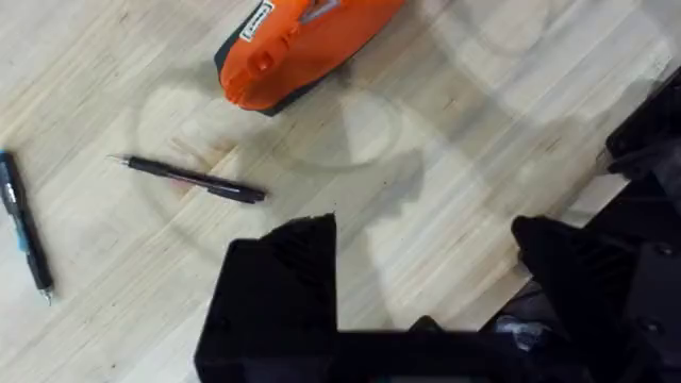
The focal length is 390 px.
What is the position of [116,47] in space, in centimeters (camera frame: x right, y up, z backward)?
(-19.7, 13.2, -34.6)

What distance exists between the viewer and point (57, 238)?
1.196 feet

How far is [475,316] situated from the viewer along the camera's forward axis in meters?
0.476

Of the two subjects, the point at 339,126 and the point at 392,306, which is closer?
the point at 339,126

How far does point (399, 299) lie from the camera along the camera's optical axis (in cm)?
45.0

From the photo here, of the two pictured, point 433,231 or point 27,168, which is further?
point 433,231

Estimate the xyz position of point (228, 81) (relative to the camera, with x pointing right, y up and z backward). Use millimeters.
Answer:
(-91, 95, -323)

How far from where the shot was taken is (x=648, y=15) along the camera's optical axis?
44.9 cm

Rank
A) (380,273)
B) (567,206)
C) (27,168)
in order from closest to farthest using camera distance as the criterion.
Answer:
(27,168)
(380,273)
(567,206)

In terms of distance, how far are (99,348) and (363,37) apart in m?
0.398

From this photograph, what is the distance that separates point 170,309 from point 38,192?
0.536 ft

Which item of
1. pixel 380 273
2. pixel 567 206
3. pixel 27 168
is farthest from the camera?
pixel 567 206

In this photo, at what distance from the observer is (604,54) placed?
0.447 meters

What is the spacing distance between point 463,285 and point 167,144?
1.189 ft

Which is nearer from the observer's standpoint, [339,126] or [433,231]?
[339,126]

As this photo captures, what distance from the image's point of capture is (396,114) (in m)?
0.409

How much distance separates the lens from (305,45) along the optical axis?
30.3 centimetres

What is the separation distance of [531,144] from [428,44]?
169 millimetres

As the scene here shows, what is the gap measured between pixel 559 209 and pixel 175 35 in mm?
464

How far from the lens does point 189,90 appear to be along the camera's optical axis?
0.365 meters

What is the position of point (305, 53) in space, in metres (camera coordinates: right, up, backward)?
(-0.025, 0.114, -0.312)

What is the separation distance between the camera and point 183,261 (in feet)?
1.286

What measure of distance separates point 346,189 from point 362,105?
8.9 centimetres
